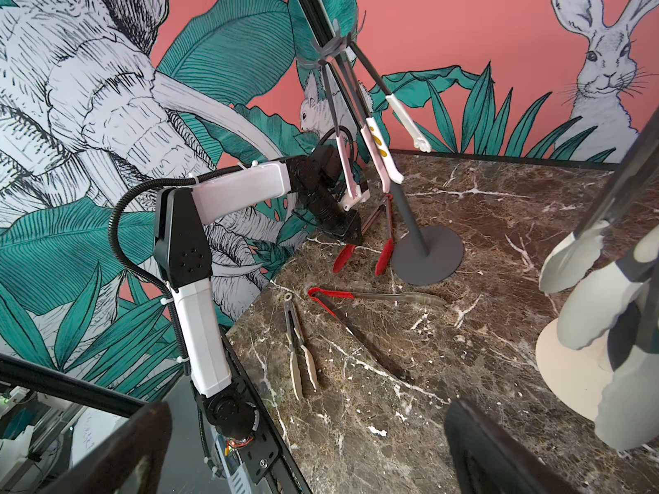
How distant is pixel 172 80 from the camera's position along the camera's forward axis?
559 millimetres

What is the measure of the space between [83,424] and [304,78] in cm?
121.0

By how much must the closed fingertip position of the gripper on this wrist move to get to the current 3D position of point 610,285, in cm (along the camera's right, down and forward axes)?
(19.7, -2.9, 11.3)

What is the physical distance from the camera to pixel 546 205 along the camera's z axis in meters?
0.54

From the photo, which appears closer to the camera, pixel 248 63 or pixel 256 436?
pixel 256 436

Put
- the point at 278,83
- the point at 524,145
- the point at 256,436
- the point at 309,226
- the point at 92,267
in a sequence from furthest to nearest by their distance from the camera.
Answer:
1. the point at 309,226
2. the point at 278,83
3. the point at 524,145
4. the point at 92,267
5. the point at 256,436

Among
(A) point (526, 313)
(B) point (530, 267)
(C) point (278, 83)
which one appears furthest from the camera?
(C) point (278, 83)

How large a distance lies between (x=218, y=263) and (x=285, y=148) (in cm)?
35.2

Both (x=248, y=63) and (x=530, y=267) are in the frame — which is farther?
(x=248, y=63)

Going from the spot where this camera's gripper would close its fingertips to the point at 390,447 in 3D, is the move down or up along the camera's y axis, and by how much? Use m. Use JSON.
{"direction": "down", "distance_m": 0.232}

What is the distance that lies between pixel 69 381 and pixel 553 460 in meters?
0.91

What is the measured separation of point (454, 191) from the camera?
2.183 feet

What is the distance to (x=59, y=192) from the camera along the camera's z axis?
1.620 feet

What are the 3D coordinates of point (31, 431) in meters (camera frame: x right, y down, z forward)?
(-1.088, 0.628, 0.891)

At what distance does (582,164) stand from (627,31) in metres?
0.20

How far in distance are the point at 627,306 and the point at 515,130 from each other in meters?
0.54

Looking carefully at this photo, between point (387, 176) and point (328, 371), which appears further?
point (328, 371)

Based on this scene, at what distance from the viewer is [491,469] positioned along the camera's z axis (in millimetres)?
74

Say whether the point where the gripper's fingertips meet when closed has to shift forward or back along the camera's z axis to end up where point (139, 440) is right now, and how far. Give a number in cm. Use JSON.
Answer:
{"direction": "back", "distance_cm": 2.2}

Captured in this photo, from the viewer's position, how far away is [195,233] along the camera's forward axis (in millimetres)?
374

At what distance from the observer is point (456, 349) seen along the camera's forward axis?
18.39 inches

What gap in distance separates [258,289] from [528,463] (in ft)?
2.74

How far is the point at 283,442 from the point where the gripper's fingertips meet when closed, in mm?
509

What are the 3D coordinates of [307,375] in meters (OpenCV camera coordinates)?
(-0.047, 0.247, 0.563)

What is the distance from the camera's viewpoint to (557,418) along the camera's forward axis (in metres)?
0.37

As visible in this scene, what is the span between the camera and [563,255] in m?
0.25

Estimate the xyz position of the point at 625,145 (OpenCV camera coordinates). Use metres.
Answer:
(0.501, -0.162, 0.528)
